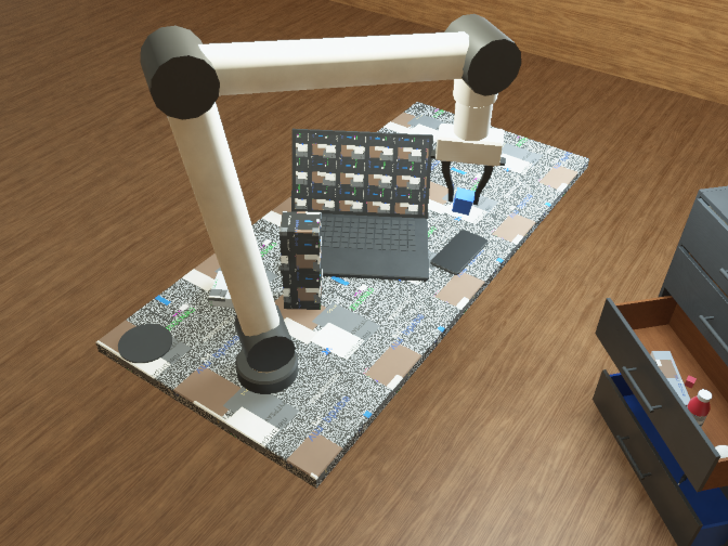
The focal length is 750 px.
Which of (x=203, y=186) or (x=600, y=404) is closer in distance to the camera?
(x=203, y=186)

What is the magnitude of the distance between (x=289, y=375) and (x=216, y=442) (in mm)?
1011

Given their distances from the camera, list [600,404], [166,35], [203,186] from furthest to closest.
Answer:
[600,404] → [203,186] → [166,35]

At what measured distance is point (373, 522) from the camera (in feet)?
6.802

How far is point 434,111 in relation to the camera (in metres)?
2.183

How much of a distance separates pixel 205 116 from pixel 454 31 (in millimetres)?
395

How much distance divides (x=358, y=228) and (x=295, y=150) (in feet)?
0.756

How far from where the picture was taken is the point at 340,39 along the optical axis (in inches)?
40.56

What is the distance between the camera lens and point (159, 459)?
7.252ft

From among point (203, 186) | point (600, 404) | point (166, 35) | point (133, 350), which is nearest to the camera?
point (166, 35)

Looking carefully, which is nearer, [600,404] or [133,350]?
[133,350]

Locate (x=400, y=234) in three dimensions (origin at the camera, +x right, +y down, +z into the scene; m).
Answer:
(0.083, -0.088, 1.713)

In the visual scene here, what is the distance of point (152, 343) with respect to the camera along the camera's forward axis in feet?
4.747

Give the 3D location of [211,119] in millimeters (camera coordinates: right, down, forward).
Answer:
(-206, -208, 1009)

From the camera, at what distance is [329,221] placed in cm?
174.6

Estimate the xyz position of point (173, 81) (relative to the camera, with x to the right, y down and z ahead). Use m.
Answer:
(-0.239, -0.240, 0.934)

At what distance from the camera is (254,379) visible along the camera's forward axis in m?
1.344

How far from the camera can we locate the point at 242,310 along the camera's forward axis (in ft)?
4.099

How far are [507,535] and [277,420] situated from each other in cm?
102.5

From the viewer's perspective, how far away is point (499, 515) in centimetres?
210.1

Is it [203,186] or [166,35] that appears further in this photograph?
[203,186]

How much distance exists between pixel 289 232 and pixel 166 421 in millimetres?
1162

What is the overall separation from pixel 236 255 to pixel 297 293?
1.170 ft
